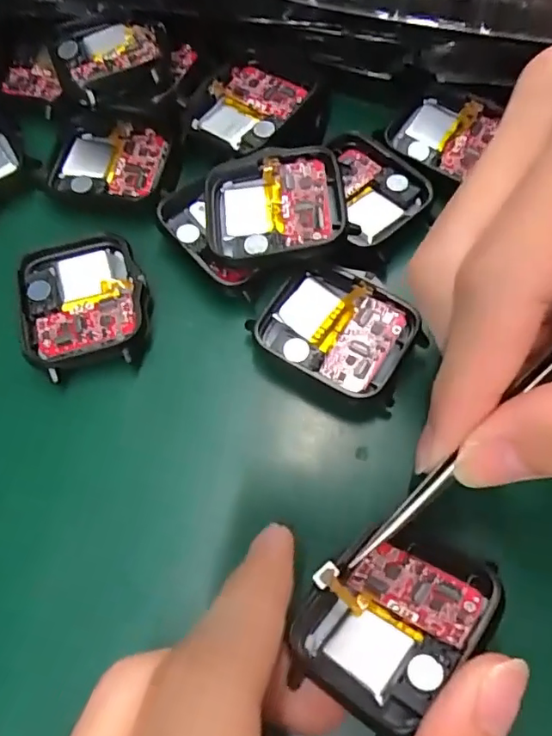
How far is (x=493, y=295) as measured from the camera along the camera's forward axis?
114 millimetres

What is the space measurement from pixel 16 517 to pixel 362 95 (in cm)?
19.4

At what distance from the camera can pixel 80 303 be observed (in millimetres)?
173

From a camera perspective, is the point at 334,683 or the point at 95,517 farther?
the point at 95,517

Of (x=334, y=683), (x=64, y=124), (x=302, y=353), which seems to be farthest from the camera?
(x=64, y=124)

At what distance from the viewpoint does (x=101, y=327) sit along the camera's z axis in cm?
16.9

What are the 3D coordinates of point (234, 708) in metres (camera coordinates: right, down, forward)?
(-0.007, 0.054, 0.087)

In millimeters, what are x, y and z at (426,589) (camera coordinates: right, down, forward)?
(35, 52, 128)

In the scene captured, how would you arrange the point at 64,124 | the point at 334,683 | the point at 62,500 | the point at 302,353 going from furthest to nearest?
the point at 64,124 > the point at 62,500 > the point at 302,353 > the point at 334,683

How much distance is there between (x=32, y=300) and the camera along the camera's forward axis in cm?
17.2

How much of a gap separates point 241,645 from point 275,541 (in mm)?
35

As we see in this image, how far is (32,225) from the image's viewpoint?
0.641 feet

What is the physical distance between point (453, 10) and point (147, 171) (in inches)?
4.42

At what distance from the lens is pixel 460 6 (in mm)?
175

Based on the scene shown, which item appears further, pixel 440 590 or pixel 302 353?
pixel 302 353

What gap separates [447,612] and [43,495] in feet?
0.43

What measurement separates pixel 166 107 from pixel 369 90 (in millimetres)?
76

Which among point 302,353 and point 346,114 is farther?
point 346,114

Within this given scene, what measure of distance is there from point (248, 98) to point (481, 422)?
141 mm

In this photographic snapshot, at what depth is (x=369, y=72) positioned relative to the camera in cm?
20.2

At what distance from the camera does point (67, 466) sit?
0.613ft

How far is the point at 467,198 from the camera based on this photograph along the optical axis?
130 mm

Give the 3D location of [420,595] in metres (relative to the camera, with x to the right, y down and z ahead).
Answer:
(0.034, 0.053, 0.127)
